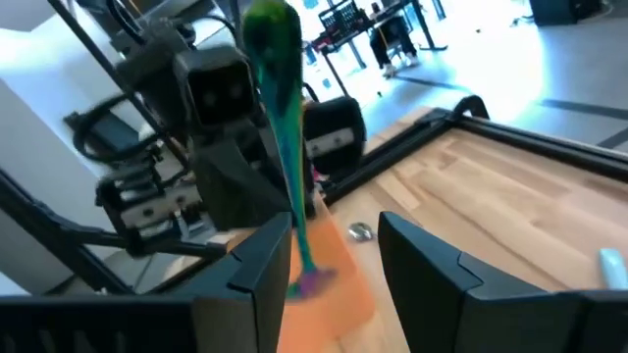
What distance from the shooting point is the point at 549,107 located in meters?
1.936

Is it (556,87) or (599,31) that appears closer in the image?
(556,87)

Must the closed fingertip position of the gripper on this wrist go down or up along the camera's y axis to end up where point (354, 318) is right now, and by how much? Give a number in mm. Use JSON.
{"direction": "down", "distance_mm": 143}

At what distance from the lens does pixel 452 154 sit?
55.0cm

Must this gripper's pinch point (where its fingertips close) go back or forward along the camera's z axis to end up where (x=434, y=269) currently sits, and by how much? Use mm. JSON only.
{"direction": "back", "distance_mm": 39}

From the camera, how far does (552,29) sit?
2869 millimetres

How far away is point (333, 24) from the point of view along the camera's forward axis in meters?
4.082

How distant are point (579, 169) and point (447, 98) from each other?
272.8 centimetres

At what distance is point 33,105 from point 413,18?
460.0cm

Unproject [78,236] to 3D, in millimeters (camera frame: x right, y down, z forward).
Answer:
(-403, 105, 545)

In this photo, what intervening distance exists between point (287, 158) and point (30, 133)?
432.1cm

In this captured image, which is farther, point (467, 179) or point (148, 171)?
point (467, 179)

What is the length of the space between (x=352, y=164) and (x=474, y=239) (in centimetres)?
21.5

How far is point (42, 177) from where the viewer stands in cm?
338.5

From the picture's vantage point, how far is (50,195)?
135.06 inches

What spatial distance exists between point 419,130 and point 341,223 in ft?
0.872

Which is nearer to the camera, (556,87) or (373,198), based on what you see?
(373,198)

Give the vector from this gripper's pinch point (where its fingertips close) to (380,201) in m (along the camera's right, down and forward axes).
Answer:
(0.105, 0.026, 0.446)

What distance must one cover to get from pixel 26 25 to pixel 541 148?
176.98 inches

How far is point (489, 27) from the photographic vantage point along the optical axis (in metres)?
3.835

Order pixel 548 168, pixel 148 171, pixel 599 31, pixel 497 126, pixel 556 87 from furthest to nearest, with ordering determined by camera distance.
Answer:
1. pixel 599 31
2. pixel 556 87
3. pixel 497 126
4. pixel 548 168
5. pixel 148 171

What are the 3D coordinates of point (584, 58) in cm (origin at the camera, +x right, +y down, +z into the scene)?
(187.3, -81.2, 219.2)

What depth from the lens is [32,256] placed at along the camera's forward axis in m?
3.242

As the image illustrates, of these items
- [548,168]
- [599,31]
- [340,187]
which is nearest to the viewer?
[548,168]

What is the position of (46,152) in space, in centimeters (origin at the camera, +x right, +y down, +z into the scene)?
(-282.7, -24.7, 336.0)

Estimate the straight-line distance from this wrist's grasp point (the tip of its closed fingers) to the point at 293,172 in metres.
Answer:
0.036

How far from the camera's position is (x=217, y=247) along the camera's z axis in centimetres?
62.5
